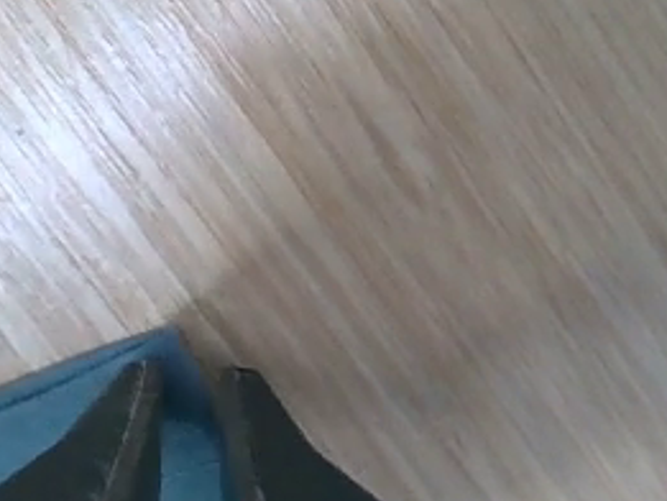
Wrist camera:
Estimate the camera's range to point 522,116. Roughly 13.8 cm.
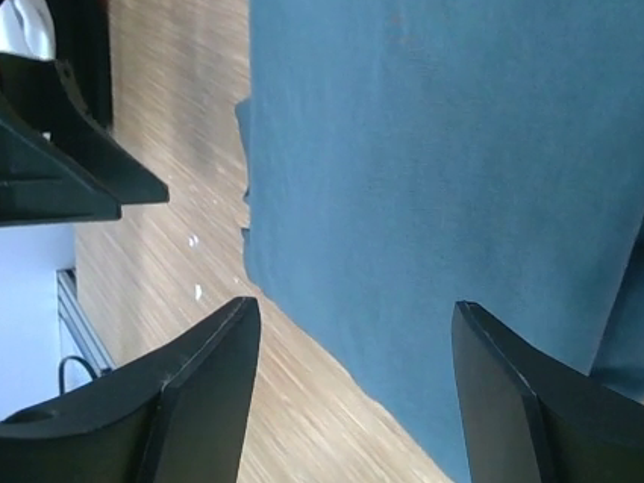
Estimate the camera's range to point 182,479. Roughly 9.0 cm.
